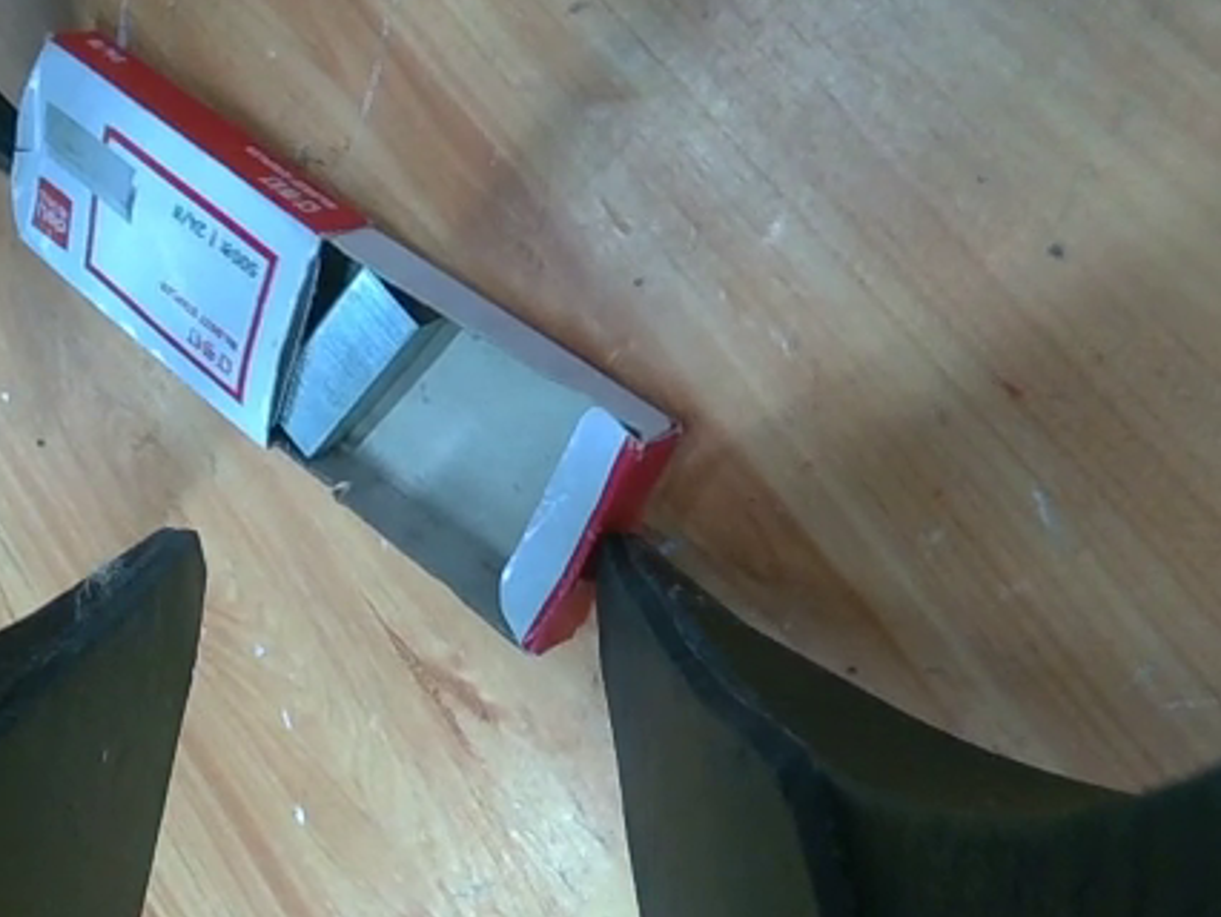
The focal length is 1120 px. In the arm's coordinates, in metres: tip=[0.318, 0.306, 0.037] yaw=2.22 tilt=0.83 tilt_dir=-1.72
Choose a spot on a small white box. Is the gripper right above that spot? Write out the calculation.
Small white box: pixel (468, 434)
Spot straight below the gripper: (465, 521)
Offset right in the picture ~ 0.000 m
Offset up in the picture ~ 0.013 m
Picture right, in the arm's axes = (cos(yaw), sin(yaw)) = (cos(2.22), sin(2.22)) = (-0.605, 0.797)
Picture up, in the arm's axes = (-sin(yaw), cos(yaw)) = (-0.797, -0.605)
Move = offset right * picture right + offset up * picture up = 0.000 * (-0.605, 0.797) + 0.013 * (-0.797, -0.605) = (-0.010, -0.008) m
Target = tip + move = (0.318, 0.306) + (-0.010, -0.008) = (0.308, 0.298) m
Distance to move = sqrt((-0.010)**2 + (-0.008)**2) = 0.013 m
Lined up (within 0.02 m)? 0.013 < 0.02, so yes
